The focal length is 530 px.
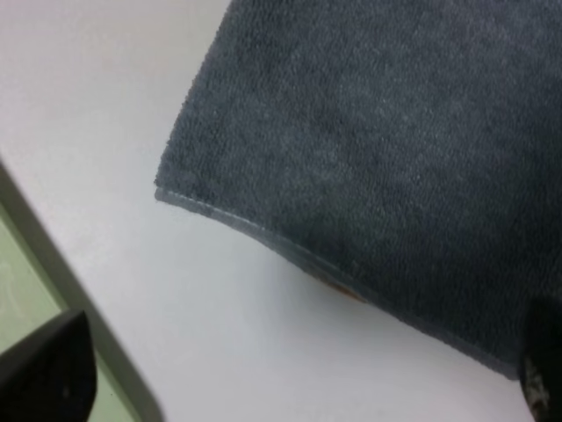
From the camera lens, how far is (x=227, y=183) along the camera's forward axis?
8.61 inches

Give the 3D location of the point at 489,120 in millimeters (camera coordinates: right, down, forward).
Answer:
(86, -36, 221)

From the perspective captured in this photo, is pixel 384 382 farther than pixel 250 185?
Yes

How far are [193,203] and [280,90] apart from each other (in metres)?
0.058

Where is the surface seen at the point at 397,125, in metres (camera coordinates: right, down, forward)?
(0.048, -0.034, 0.220)

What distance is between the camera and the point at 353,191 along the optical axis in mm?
220

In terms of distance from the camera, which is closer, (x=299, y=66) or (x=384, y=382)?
(x=299, y=66)

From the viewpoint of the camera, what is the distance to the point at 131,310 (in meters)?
0.245

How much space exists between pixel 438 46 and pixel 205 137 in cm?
10.3

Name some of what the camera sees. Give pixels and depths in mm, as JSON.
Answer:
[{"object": "towel", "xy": [238, 221], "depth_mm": 222}]

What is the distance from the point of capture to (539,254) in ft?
0.723

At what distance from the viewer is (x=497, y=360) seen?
22.1 centimetres

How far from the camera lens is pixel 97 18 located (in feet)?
0.786

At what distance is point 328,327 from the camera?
246 millimetres

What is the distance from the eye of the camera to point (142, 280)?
9.62 inches

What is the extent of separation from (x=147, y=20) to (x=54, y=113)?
59mm

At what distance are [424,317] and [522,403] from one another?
7.4 cm
